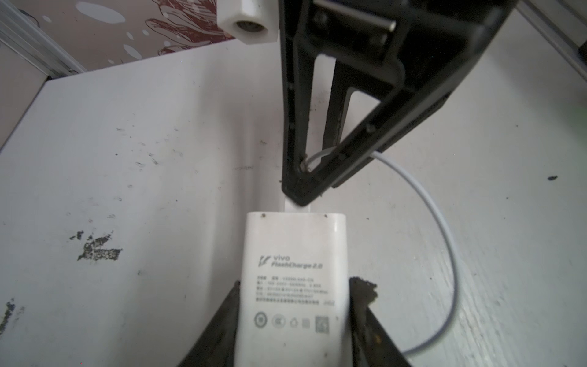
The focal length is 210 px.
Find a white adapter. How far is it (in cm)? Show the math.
Position in the image: (294, 328)
Endpoints: (240, 289), (348, 289)
Size in the image = 348 − 240 = 108 px
Physical size ≈ 4.2 cm
Depth = focal length × physical size / size in the image = 210 × 4.2 / 108 = 8.2 cm
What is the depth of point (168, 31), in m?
0.372
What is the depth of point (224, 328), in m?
0.073
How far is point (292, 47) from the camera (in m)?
0.077
